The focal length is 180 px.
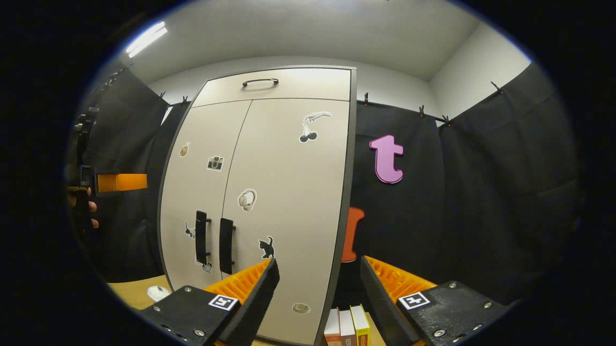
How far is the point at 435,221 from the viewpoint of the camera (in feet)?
2.214

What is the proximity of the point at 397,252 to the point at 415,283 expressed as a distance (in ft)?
2.514

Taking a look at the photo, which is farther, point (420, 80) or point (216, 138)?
point (420, 80)

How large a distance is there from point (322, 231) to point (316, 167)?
0.150m

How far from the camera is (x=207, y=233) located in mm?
351

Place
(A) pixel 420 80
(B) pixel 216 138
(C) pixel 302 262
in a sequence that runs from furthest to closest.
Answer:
(A) pixel 420 80, (B) pixel 216 138, (C) pixel 302 262

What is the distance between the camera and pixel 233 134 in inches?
16.24

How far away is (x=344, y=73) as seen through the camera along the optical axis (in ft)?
1.422

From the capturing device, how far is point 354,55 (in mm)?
1921

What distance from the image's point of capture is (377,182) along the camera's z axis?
753mm

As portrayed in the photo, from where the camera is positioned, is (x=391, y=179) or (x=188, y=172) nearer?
(x=188, y=172)

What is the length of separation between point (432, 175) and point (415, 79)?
2.279 m

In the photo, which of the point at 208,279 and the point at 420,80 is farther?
the point at 420,80

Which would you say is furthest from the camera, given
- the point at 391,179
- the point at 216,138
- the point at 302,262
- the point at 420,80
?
the point at 420,80

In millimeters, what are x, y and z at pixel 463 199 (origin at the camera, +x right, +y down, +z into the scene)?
(745, 135, 565)

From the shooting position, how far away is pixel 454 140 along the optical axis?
0.691 metres

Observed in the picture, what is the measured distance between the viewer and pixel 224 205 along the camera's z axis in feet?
1.193

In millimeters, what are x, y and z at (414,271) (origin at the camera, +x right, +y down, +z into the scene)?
(534, 563, 605)

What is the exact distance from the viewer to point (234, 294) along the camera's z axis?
0.239ft

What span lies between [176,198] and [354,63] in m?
2.714

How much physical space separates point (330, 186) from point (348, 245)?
477 mm

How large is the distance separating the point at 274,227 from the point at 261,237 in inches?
1.57

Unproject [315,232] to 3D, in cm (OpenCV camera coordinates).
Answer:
(1.4, 13.5, 32.3)
